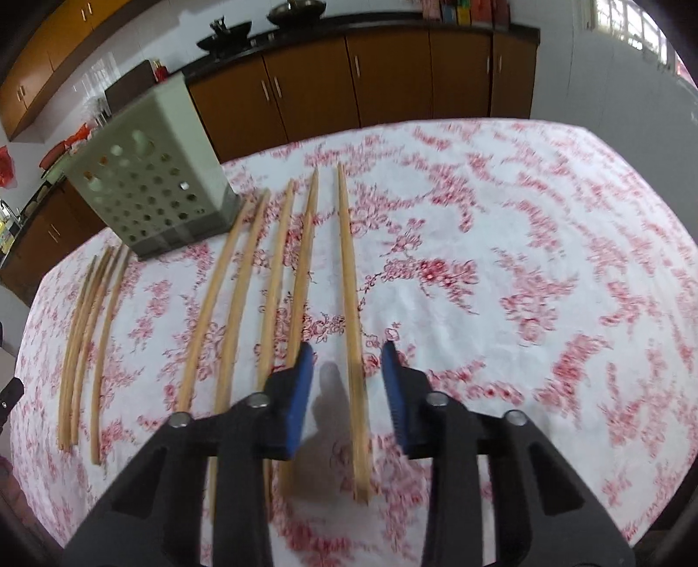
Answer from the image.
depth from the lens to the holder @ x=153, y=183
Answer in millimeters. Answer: 162 mm.
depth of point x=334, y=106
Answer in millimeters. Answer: 1105 mm.
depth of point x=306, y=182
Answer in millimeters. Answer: 243 mm.
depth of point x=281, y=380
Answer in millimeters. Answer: 92 mm.
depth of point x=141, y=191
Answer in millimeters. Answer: 164 mm.
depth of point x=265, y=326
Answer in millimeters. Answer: 154 mm.
